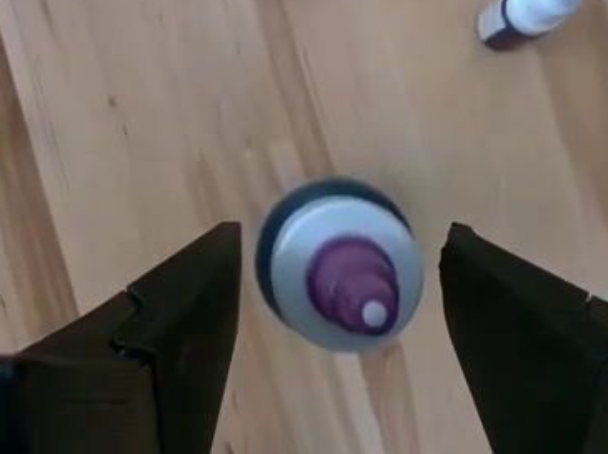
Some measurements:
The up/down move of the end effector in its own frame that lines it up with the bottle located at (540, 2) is 4.5cm up.
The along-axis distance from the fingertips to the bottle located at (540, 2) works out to 7.5cm.
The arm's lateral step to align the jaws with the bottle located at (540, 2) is 6.2cm to the right.
